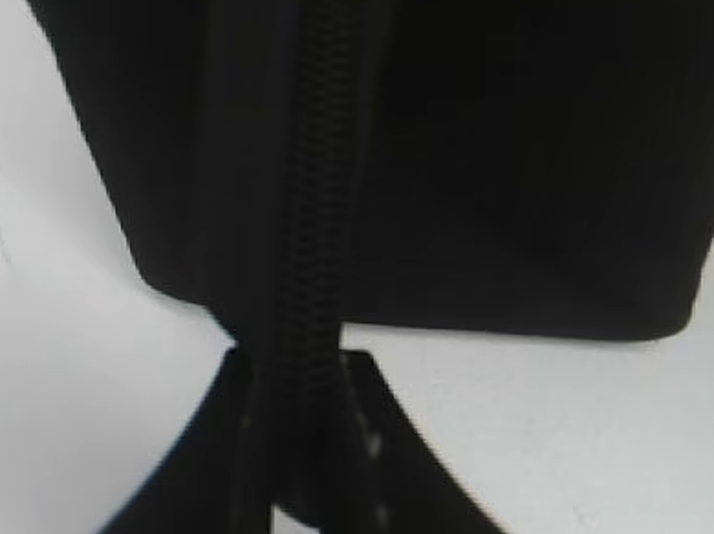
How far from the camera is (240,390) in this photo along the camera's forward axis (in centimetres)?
10.5

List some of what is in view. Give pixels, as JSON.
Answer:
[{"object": "zipper", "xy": [308, 229]}]

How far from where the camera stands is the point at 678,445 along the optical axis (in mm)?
218

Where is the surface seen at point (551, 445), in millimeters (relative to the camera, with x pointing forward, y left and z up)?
(220, -45, -41)

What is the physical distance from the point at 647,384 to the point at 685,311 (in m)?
0.020

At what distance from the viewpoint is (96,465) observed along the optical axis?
0.228m

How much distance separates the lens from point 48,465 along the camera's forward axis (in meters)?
0.229

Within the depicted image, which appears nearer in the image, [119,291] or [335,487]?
[335,487]

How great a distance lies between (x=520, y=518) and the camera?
21.7 cm

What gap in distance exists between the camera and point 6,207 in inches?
9.89

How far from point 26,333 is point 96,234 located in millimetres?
32

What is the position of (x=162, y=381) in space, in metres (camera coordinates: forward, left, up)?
(0.232, 0.050, -0.029)

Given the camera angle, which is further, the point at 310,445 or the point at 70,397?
the point at 70,397

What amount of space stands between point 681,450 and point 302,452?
0.143m

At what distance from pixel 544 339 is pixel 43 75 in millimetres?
162

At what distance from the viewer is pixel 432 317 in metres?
0.229

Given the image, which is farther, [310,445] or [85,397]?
[85,397]

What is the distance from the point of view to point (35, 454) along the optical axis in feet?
0.756
